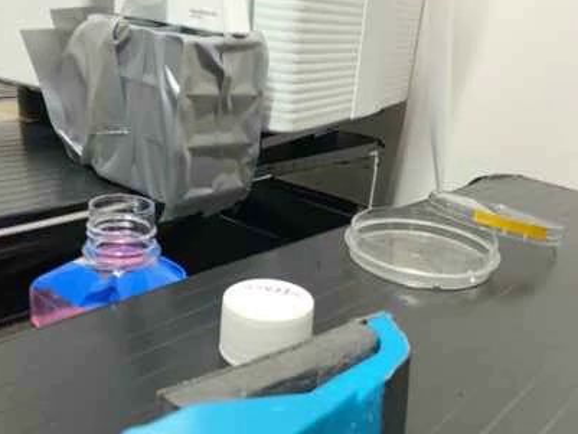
The distance from the camera to point <502, 414> is 242 mm.
The Euclidean distance from point <58, 105> to point <554, 101> measures 510 mm.
In this image, point <150, 98> is behind point <58, 338> by roughly 161 mm.
From the lens, point <420, 193> is about 810 mm away.
The additional distance from the camera to point <554, 101>, beyond point <518, 317>, is 372 mm.
The camera's distance to point <58, 105> comes out to 528 mm.
